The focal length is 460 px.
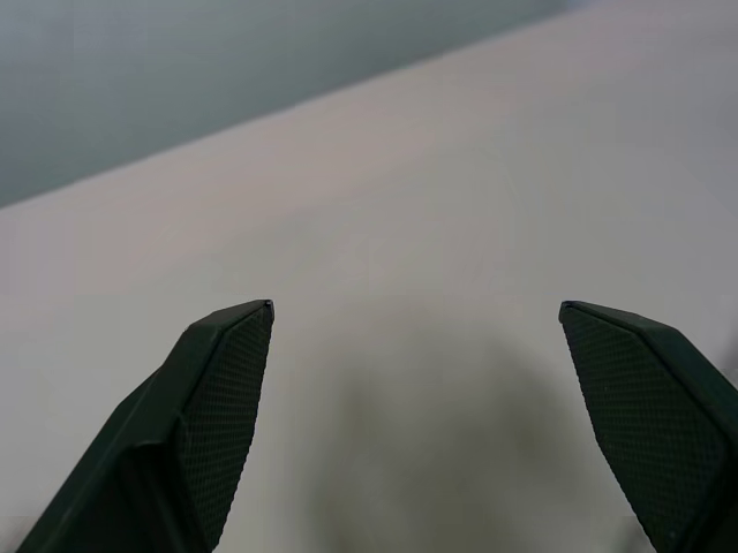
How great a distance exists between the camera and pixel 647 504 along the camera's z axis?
0.07 m

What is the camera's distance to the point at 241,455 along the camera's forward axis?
0.261ft

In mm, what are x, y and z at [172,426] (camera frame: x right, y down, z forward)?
(-26, 19, 59)

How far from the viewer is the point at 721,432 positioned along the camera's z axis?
58 mm

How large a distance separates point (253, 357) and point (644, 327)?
70 millimetres

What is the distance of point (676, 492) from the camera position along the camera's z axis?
6.5cm

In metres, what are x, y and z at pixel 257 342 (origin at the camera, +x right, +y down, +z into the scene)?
(-0.022, 0.013, 0.091)

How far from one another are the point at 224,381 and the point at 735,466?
0.234ft

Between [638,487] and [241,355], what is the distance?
0.07 meters

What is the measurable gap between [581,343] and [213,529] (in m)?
0.08

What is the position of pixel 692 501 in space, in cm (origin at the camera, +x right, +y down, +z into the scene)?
(4.5, 3.1, 6.3)

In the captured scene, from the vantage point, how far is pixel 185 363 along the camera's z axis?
0.07 m

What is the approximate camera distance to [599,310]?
3.58 inches

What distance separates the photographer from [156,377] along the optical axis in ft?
0.22

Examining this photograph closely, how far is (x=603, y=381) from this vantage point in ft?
0.28

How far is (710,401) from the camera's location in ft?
0.20
